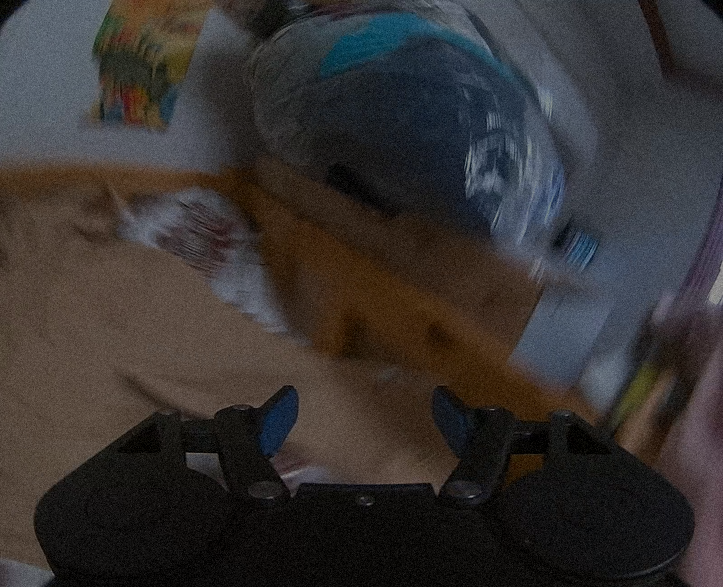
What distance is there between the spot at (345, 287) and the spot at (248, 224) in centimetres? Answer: 32.7
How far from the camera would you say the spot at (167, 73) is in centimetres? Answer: 54.3
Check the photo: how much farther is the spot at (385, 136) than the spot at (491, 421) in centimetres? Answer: 21.3
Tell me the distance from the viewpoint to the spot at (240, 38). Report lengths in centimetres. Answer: 58.3
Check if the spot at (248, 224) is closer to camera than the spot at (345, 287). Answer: no
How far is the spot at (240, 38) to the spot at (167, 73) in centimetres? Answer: 19.8
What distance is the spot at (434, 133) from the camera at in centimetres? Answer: 27.0
